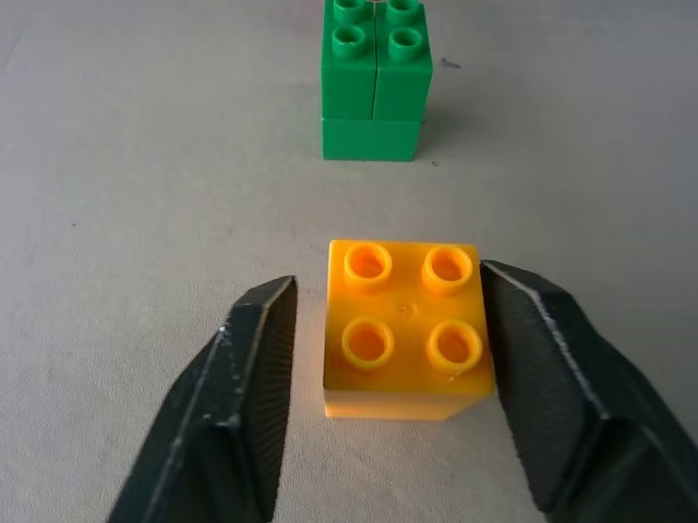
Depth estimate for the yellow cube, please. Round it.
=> Maybe 9 centimetres.
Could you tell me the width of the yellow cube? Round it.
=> Best guess: 3 centimetres.
